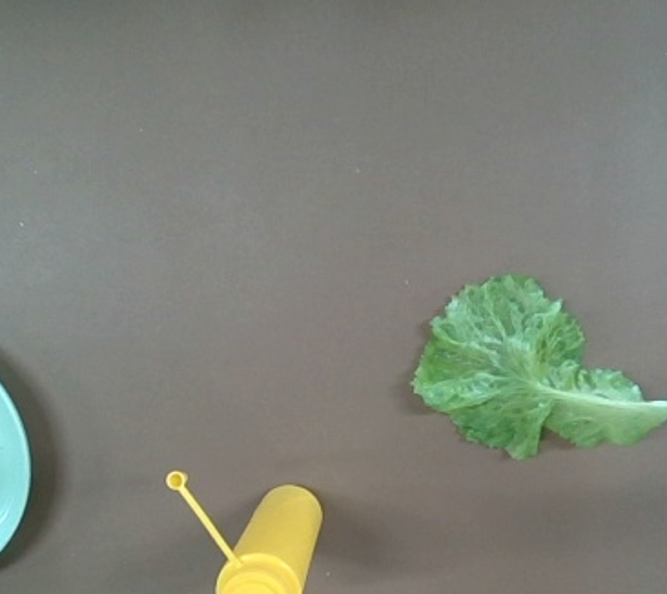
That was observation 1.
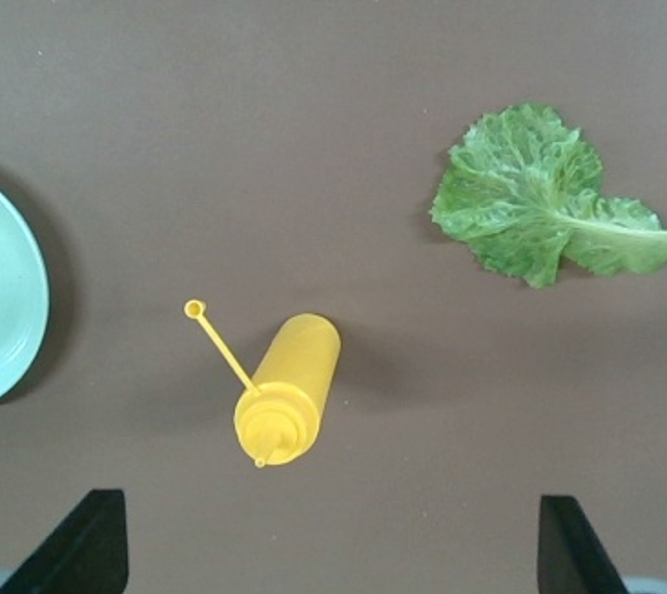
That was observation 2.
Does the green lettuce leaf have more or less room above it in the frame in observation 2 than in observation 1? less
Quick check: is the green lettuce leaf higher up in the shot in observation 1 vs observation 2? no
